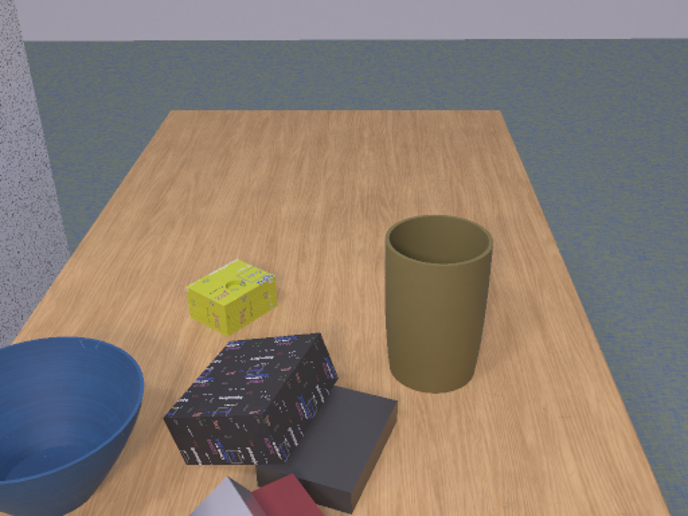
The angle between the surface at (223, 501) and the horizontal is 34 degrees.
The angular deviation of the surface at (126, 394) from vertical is 26 degrees.
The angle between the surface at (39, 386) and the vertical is 28 degrees.
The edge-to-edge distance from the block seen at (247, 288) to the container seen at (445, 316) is 137 mm.
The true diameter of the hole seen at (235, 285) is 20 mm.
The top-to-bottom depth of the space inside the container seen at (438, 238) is 128 mm.
